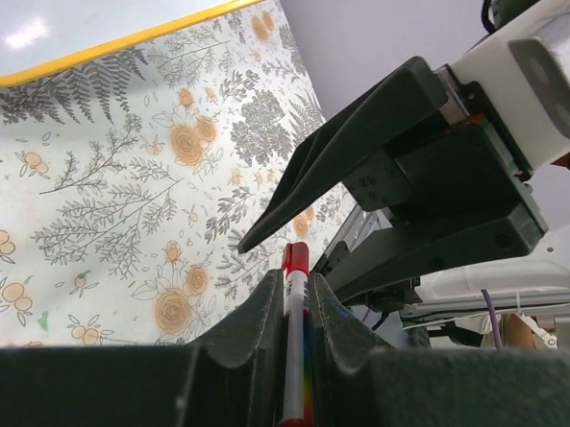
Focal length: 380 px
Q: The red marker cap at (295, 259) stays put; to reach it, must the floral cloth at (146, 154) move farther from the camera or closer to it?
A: closer
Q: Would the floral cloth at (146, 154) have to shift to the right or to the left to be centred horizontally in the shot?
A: right
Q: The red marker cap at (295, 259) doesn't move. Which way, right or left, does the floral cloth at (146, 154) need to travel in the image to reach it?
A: right
